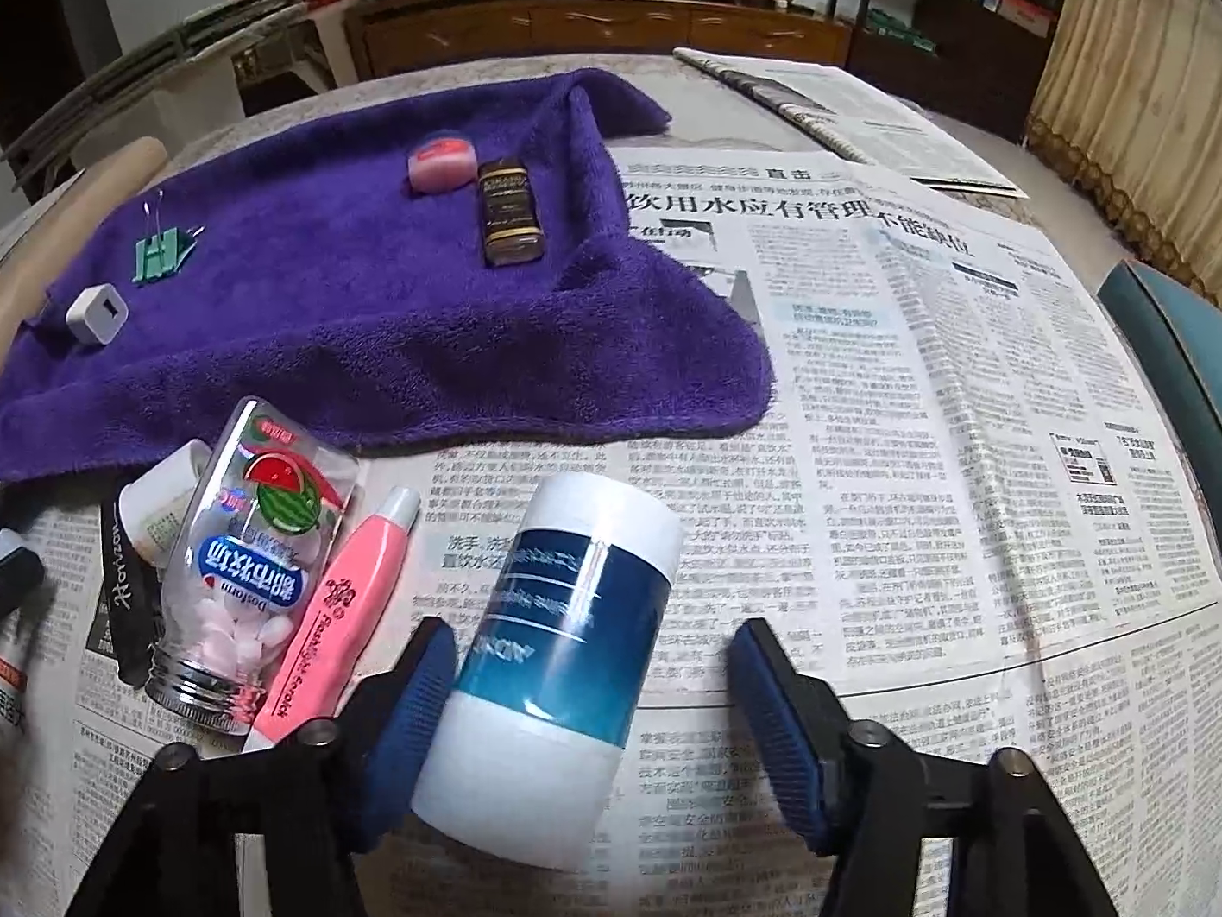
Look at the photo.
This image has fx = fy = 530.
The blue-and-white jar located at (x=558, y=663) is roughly 3.4 centimetres across.
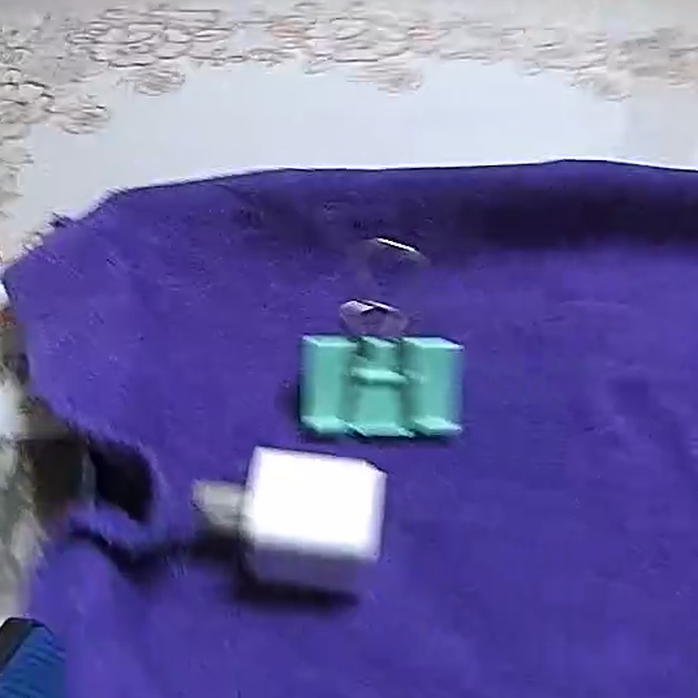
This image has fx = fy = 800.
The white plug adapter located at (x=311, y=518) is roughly 4.3 centimetres across.
